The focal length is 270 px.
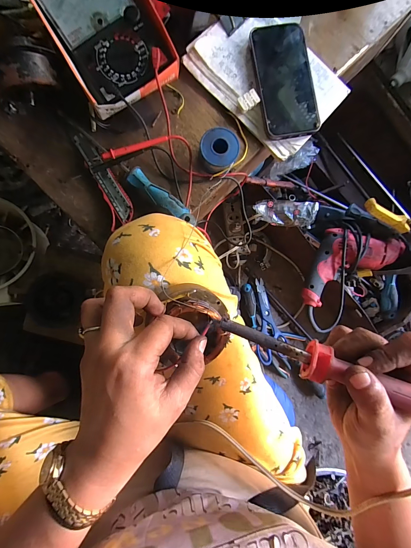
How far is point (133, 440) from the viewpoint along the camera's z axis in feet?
0.608

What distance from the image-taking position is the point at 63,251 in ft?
1.757

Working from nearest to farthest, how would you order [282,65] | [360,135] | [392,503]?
[392,503]
[282,65]
[360,135]

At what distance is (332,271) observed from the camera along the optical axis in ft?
1.866

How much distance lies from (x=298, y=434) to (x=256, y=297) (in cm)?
33.6

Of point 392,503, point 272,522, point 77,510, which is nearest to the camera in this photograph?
point 77,510

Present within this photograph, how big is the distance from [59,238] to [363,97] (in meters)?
0.790

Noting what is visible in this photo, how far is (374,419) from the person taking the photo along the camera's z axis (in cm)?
18.4

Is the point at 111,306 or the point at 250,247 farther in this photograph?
the point at 250,247

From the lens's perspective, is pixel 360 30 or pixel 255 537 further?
pixel 360 30

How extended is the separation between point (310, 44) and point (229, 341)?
47.2 centimetres

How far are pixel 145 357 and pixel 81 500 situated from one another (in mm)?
109

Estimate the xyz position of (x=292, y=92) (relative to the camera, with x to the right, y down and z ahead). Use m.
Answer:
(0.125, -0.262, 0.389)

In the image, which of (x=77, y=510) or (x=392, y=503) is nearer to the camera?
(x=77, y=510)

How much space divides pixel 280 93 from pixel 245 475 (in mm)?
506

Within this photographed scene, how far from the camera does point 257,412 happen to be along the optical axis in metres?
0.336

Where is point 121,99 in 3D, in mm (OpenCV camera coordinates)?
(-105, -221, 339)

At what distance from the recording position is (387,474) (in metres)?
0.226

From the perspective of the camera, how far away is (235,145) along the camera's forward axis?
369 mm

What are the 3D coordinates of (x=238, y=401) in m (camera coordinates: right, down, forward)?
(0.038, 0.150, 0.317)

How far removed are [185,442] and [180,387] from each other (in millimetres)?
179

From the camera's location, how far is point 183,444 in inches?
13.21

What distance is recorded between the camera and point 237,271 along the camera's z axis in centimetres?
70.6
